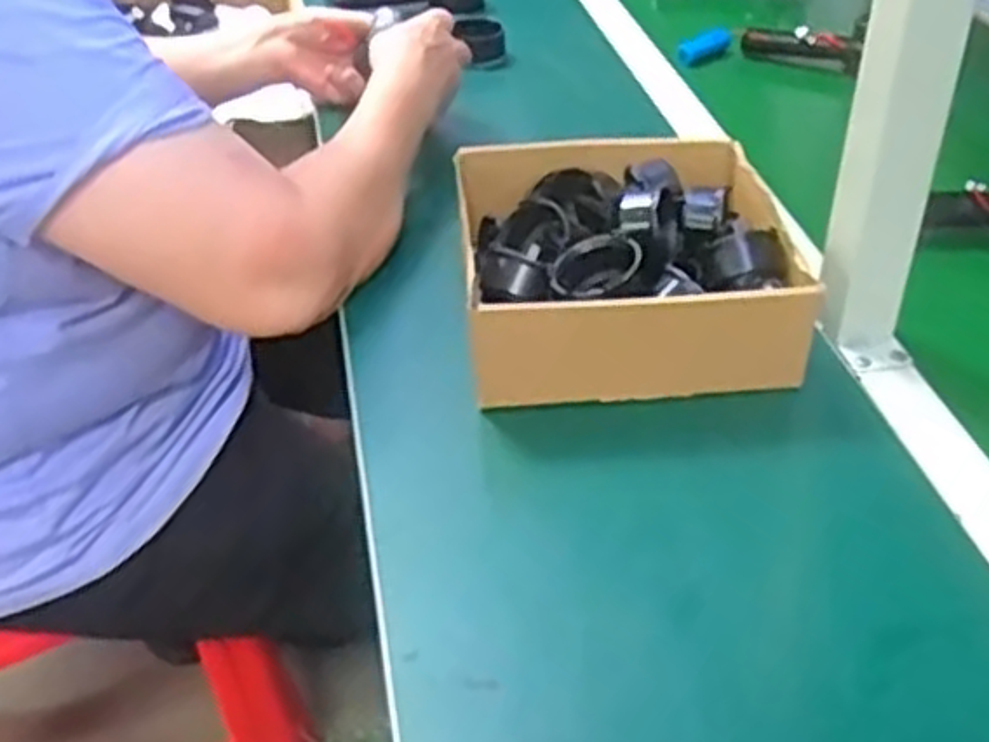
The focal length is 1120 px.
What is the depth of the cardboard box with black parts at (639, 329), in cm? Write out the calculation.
Edge pixels: (464, 286), (823, 286)
Actual span ≈ 22.6 cm
Span in the image = 823 - 464 = 359 px
Depth = focal length × actual span / span in the image = 1120 × 22.6 / 359 = 70.5 cm
